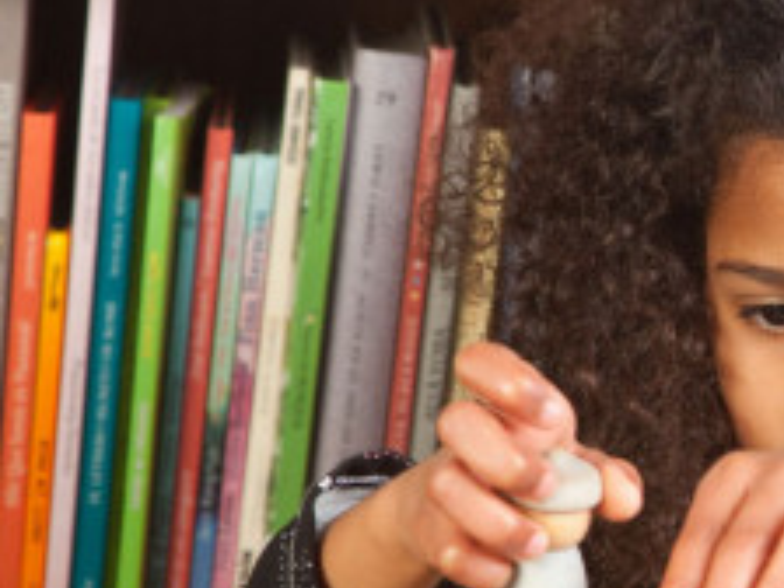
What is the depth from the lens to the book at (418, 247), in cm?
167.4
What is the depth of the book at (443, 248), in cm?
168.2
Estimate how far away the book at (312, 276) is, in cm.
167.2
